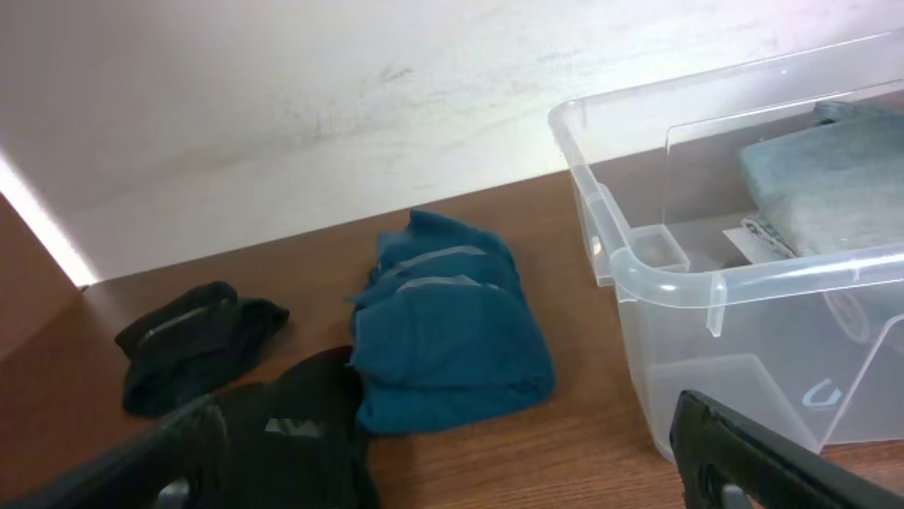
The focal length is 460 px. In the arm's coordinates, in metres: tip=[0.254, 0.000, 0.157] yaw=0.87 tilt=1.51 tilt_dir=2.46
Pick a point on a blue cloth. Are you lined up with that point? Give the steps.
Blue cloth: pixel (449, 358)
Spot straight below the gripper: below the picture
Gap right in the picture ≈ -0.028 m
Gap up in the picture ≈ 0.144 m
Picture right, in the arm's axes = (cos(yaw), sin(yaw)) = (cos(0.87), sin(0.87)) = (0.645, 0.764)
Picture up, in the arm's axes = (-sin(yaw), cos(yaw)) = (-0.764, 0.645)
Move = gap right · picture right + gap up · picture up = -0.028 · (0.645, 0.764) + 0.144 · (-0.764, 0.645) = (-0.128, 0.071) m
Target = tip + move = (0.254, 0.000) + (-0.128, 0.071) = (0.126, 0.071) m
Length of the move = √((-0.128)² + 0.071²) = 0.146 m
Lined up (within 0.02 m)? 0.146 ≥ 0.02, so no
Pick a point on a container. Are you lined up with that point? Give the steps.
Container: pixel (773, 334)
Spot straight below the gripper: below the picture
Gap right in the picture ≈ 0.114 m
Gap up in the picture ≈ 0.075 m
Picture right, in the arm's axes = (cos(yaw), sin(yaw)) = (cos(0.87), sin(0.87)) = (0.645, 0.764)
Picture up, in the arm's axes = (-sin(yaw), cos(yaw)) = (-0.764, 0.645)
Move = gap right · picture right + gap up · picture up = 0.114 · (0.645, 0.764) + 0.075 · (-0.764, 0.645) = (0.016, 0.135) m
Target = tip + move = (0.254, 0.000) + (0.016, 0.135) = (0.270, 0.135) m
Length of the move = √(0.016² + 0.135²) = 0.136 m
Lined up (within 0.02 m)? 0.136 ≥ 0.02, so no
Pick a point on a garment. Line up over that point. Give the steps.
Garment: pixel (192, 344)
Spot straight below the gripper: below the picture
Gap right in the picture ≈ -0.260 m
Gap up in the picture ≈ 0.234 m
Picture right, in the arm's axes = (cos(yaw), sin(yaw)) = (cos(0.87), sin(0.87)) = (0.645, 0.764)
Picture up, in the arm's axes = (-sin(yaw), cos(yaw)) = (-0.764, 0.645)
Move = gap right · picture right + gap up · picture up = -0.260 · (0.645, 0.764) + 0.234 · (-0.764, 0.645) = (-0.346, -0.048) m
Target = tip + move = (0.254, 0.000) + (-0.346, -0.048) = (-0.092, -0.048) m
Length of the move = √((-0.346)² + (-0.048)²) = 0.349 m
Lined up already (within 0.02 m)? 0.349 ≥ 0.02, so no
